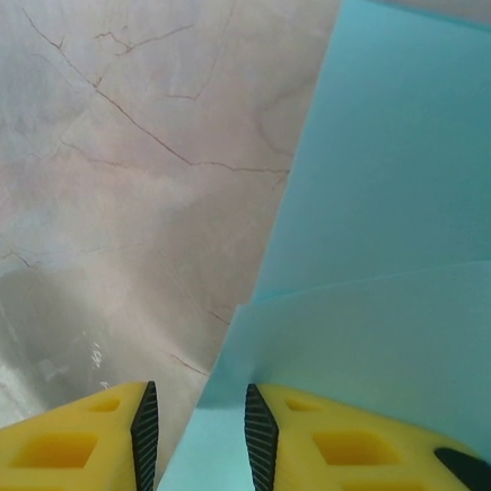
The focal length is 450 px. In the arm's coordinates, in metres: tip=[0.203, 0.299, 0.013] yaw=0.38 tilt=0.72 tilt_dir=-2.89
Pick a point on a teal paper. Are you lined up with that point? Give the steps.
Teal paper: pixel (430, 161)
Going straight down, the gripper lands at: (223, 388)
Gap right in the image ≈ 0.035 m
Gap up in the image ≈ 0.054 m
Image right, in the arm's axes = (cos(yaw), sin(yaw)) = (cos(0.38), sin(0.38)) = (0.929, 0.371)
Image up, in the arm's axes = (-sin(yaw), cos(yaw)) = (-0.371, 0.929)
Move = gap right · image right + gap up · image up = 0.035 · (0.929, 0.371) + 0.054 · (-0.371, 0.929) = (0.012, 0.063) m
Target = tip + move = (0.203, 0.299) + (0.012, 0.063) = (0.215, 0.362) m
Distance to move = √(0.012² + 0.063²) = 0.064 m
Lined up (within 0.02 m)? 0.064 ≥ 0.02, so no
